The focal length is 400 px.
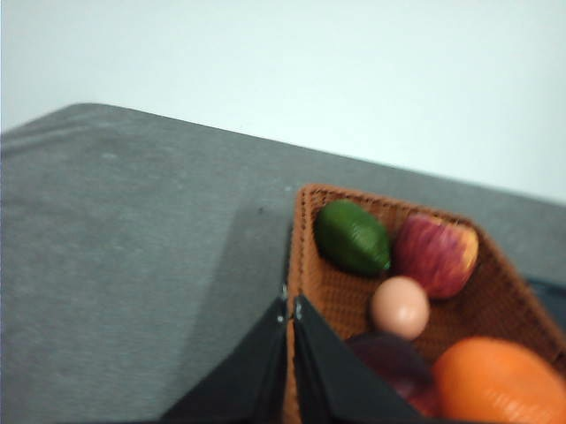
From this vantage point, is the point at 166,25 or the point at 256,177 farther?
the point at 166,25

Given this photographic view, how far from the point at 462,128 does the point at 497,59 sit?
11.8 cm

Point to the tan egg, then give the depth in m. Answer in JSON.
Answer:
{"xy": [400, 306], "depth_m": 0.297}

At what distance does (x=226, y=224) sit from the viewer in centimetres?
43.9

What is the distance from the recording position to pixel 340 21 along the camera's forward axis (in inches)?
24.57

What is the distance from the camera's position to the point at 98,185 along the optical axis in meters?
0.454

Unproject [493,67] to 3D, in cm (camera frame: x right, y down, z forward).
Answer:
(31.9, -23.2, 65.0)

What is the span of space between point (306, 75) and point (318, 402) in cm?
64.5

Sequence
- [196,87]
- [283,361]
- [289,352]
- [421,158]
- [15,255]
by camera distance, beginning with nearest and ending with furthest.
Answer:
[283,361]
[289,352]
[15,255]
[196,87]
[421,158]

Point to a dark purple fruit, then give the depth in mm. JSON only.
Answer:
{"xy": [389, 361], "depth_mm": 213}

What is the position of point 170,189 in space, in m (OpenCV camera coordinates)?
(-0.149, -0.026, 0.482)

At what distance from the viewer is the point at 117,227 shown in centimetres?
39.0

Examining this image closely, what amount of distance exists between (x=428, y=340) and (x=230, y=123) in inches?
20.27

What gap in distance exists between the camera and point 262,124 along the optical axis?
71.2 centimetres

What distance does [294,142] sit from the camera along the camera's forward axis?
72.5 cm

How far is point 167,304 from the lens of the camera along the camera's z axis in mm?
315

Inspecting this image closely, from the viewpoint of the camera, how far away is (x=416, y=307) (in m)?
0.299

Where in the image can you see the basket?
(314, 265)

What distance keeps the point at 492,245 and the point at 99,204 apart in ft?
1.290

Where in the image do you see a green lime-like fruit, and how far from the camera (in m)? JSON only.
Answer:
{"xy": [352, 236], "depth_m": 0.362}

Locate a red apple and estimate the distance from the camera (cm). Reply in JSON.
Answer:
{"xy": [436, 254], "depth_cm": 34.3}

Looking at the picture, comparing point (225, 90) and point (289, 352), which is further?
point (225, 90)
